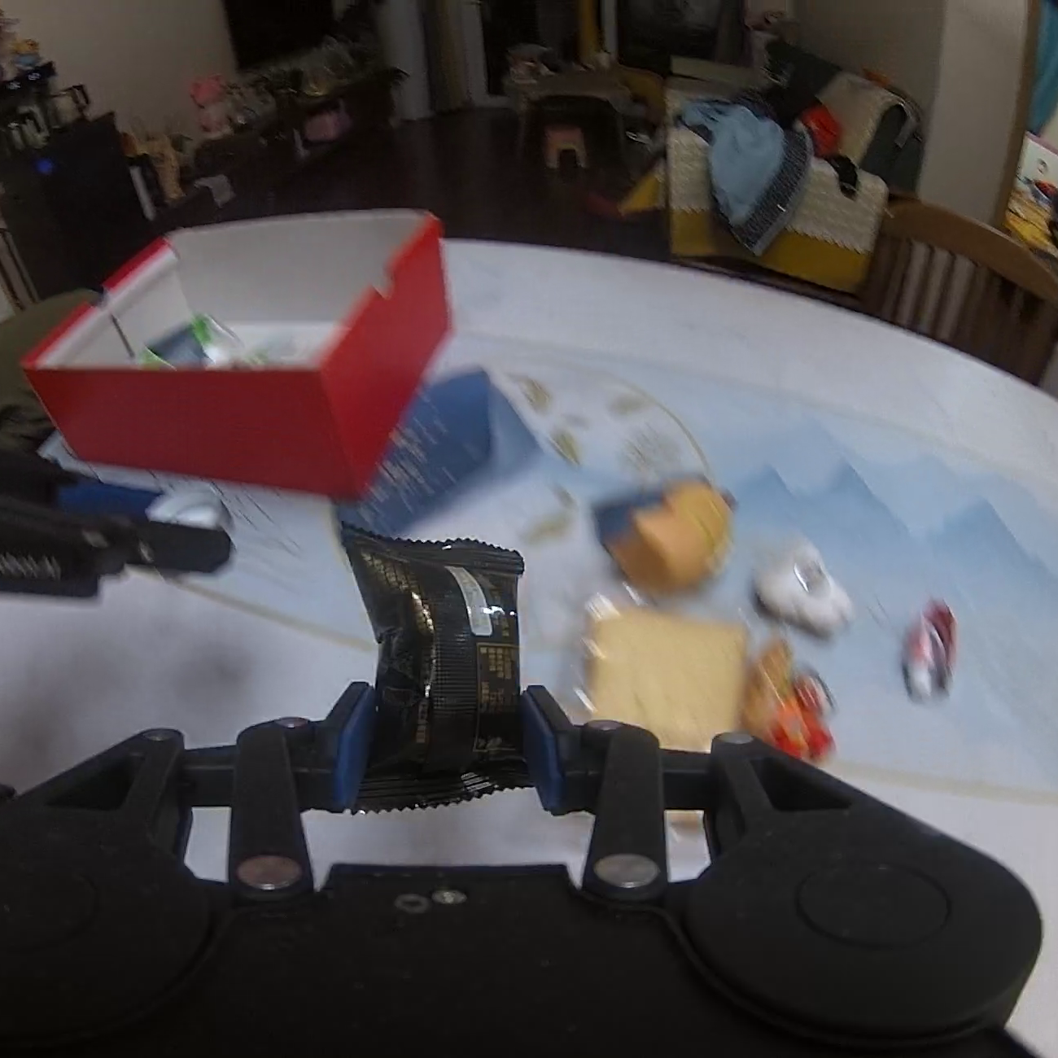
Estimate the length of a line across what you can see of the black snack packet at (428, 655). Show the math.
Actual size ≈ 6.9 cm
Edges: (425, 541), (432, 808)
Apparent size = √((432 - 425)² + (808 - 541)²) = 267 px
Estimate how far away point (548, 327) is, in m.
0.489
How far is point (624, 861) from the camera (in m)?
0.058
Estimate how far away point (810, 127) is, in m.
1.324
